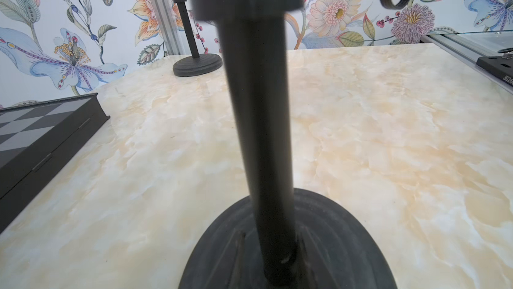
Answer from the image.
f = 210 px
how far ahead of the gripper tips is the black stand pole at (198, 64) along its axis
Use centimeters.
39.7 centimeters.
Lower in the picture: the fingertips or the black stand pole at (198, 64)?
The fingertips.
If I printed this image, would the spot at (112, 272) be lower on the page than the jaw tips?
Yes.
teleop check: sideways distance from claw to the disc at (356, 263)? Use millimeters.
Right 42 millimeters.
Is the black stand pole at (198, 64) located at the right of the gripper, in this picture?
No.
